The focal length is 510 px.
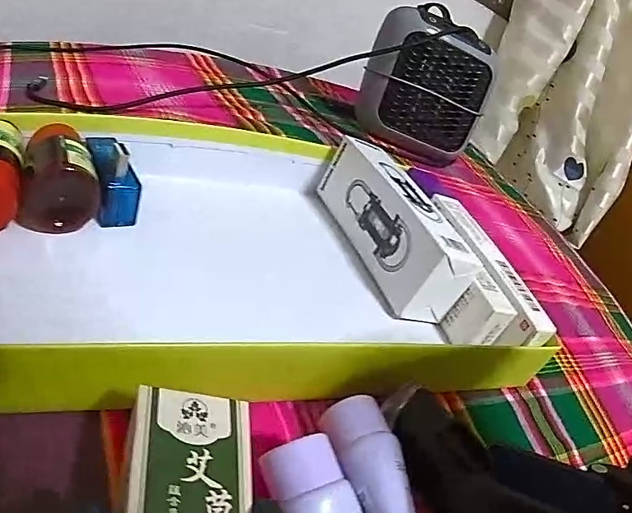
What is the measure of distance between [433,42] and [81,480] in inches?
16.85

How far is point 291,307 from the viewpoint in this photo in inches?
8.51

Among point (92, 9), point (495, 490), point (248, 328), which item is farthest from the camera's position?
point (92, 9)

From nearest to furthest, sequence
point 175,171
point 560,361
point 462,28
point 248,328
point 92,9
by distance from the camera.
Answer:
point 248,328 → point 175,171 → point 560,361 → point 462,28 → point 92,9

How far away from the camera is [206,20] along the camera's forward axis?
0.65 m

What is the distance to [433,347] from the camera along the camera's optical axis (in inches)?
7.44

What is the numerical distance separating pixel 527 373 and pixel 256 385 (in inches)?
6.16

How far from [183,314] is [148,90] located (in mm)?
254

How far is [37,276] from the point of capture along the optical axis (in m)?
0.17

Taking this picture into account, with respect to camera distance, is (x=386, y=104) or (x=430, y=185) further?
(x=386, y=104)

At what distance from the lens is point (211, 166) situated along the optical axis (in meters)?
0.27

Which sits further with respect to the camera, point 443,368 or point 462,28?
point 462,28

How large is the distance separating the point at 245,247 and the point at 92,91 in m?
0.20

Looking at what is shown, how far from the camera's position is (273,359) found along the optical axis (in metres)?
0.16

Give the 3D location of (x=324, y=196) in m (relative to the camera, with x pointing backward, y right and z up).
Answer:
(-0.300, 0.006, 0.035)

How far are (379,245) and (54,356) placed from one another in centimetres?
17.2

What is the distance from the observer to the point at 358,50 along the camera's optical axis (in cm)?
79.2

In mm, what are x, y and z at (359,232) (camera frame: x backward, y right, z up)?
(-269, 23, 13)

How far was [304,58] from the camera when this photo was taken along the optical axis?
0.76 meters

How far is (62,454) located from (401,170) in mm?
228

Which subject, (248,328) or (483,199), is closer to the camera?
(248,328)

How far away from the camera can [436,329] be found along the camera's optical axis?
0.828 ft

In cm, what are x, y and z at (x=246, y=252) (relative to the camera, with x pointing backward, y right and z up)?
(-23.3, -3.2, 0.2)
